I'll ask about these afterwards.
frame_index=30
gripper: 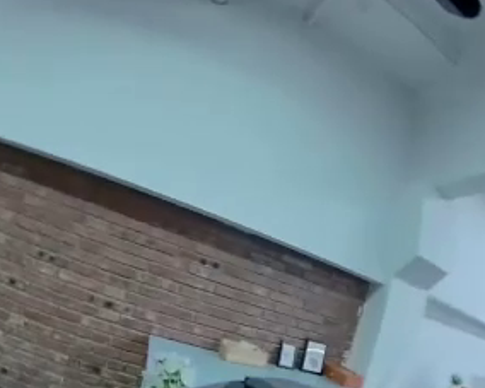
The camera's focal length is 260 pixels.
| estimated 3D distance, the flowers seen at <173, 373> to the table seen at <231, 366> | 50.2 cm |
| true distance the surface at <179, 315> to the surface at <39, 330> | 72.3 cm |
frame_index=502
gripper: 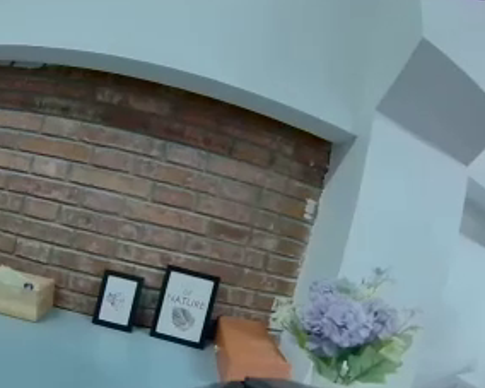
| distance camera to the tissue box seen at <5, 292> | 46.3 cm |
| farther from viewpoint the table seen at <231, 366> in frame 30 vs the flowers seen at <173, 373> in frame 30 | the table |
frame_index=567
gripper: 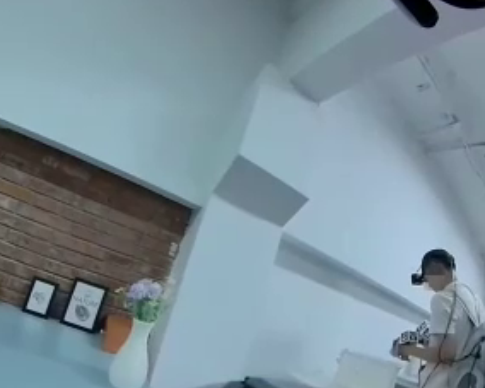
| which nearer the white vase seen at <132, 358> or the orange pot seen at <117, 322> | the white vase |
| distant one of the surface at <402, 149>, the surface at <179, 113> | the surface at <402, 149> |
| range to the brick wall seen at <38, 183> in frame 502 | 62.9 cm |
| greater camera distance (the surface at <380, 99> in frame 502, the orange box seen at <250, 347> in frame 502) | the surface at <380, 99> in frame 502 |
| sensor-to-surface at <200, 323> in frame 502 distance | 62.7 cm |
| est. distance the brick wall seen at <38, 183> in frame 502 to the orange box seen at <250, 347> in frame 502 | 72.6 cm |
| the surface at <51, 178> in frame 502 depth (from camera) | 63.9 cm |
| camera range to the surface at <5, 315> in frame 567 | 66.5 cm |
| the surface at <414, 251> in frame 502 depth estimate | 62.6 cm |
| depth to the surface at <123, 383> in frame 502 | 38.4 cm |
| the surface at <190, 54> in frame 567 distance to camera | 127.4 cm |
